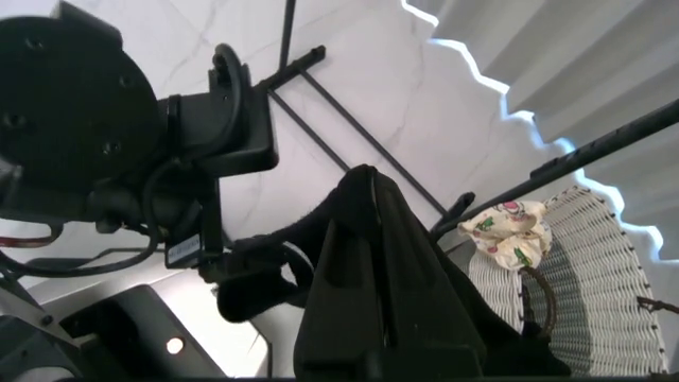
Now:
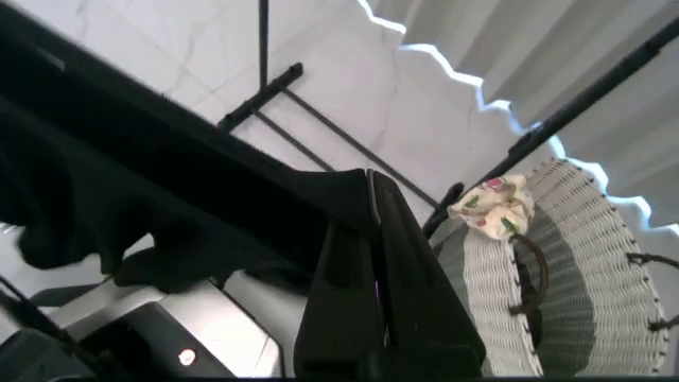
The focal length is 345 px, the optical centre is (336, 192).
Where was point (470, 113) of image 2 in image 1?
[491, 120]
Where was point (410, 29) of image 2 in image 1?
[442, 23]
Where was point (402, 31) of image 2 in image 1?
[434, 23]
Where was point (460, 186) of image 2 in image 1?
[471, 195]
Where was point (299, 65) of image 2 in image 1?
[322, 48]
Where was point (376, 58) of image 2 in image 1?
[402, 50]
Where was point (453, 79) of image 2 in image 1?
[479, 82]
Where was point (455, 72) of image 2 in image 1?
[482, 76]
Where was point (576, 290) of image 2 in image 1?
[577, 322]
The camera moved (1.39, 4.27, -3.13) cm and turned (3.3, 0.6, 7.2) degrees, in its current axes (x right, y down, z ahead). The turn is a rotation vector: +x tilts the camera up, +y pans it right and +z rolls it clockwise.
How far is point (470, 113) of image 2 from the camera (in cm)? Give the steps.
Same point in image 1: (491, 120)
Lens distortion: small
With the camera's turn undone = (491, 120) rotated by (-3.3, -0.6, -7.2) degrees = (476, 122)
Shift in y = 122 − 113 = 9 px, too small to triangulate
Depth ≈ 138.0 cm
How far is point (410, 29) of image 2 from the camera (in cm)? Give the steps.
Same point in image 1: (442, 23)
Lens distortion: small
With the camera's turn undone = (442, 23) rotated by (-3.3, -0.6, -7.2) degrees = (415, 36)
Shift in y = 36 − 29 = 7 px, too small to triangulate
Depth ≈ 142.3 cm
